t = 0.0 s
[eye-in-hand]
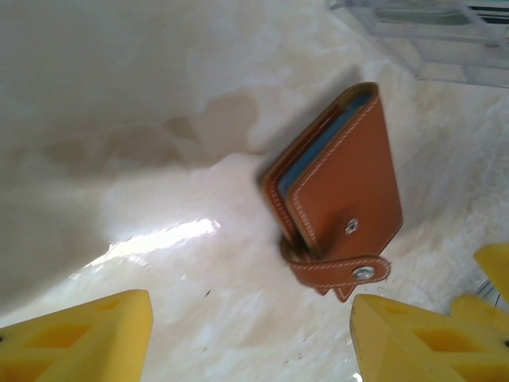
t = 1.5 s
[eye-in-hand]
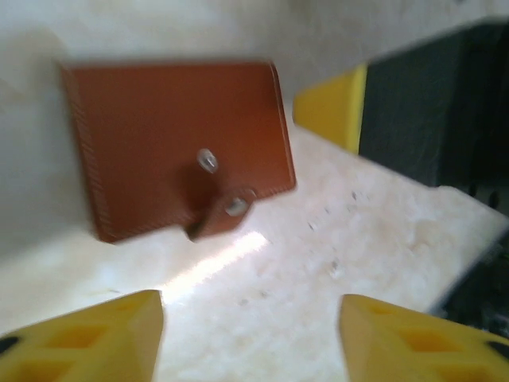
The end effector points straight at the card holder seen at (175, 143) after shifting 34 mm left and 31 mm up.
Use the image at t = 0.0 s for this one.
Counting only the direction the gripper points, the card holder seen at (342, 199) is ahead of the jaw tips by 65 mm.
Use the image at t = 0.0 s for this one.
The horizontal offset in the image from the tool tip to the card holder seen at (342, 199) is 43 mm right.
